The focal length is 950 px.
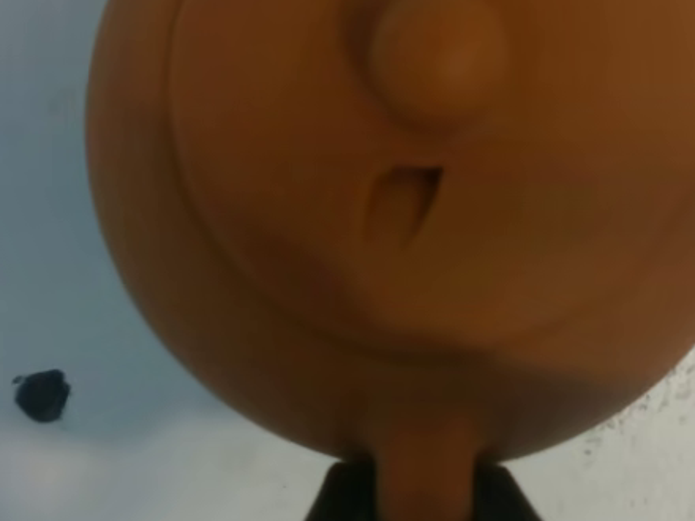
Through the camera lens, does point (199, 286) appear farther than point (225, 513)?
No

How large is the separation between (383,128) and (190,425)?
0.107m

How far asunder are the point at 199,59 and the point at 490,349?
0.044 meters

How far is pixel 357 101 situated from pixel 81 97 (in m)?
0.095

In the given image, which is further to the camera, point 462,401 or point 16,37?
point 16,37

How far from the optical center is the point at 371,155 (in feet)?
0.325

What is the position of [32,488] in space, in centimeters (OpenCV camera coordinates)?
(-6.1, 4.5, 19.2)

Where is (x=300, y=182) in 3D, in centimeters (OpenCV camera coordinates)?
(-0.5, -0.8, 10.1)

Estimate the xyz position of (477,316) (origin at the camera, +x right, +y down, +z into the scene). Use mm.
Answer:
(14, 6, 101)

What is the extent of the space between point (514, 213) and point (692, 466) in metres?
0.113

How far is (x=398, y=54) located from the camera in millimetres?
95

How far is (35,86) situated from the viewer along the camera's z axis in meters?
0.179

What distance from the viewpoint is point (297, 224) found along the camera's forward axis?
101mm

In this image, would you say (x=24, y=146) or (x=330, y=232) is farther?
(x=24, y=146)

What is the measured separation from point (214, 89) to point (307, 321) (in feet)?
0.087

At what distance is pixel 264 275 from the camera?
10.3cm

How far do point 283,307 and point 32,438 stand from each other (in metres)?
0.107

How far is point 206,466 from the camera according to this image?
191 mm

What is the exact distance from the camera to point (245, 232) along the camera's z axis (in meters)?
0.102

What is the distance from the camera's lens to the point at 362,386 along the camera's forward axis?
4.07 inches

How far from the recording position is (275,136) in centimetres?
10.1
